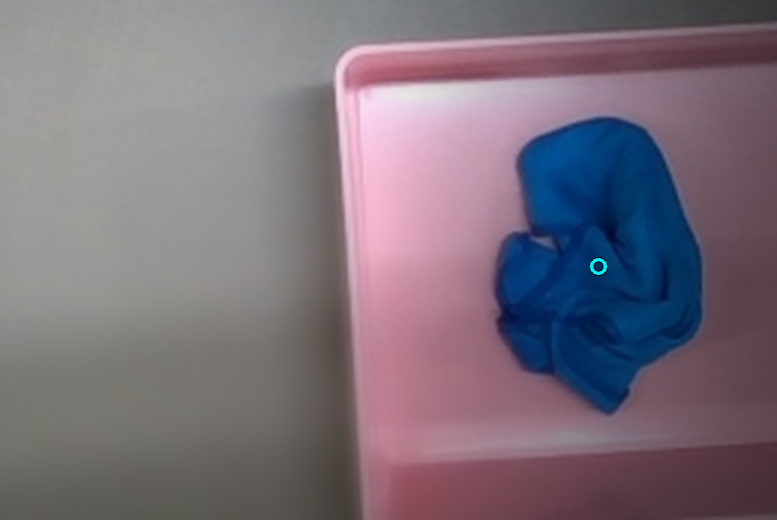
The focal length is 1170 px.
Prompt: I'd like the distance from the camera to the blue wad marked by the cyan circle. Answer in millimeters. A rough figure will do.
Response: 611 millimetres

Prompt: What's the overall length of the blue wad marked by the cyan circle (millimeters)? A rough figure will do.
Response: 158 millimetres

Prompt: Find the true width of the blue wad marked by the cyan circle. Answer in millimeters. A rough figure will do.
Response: 107 millimetres

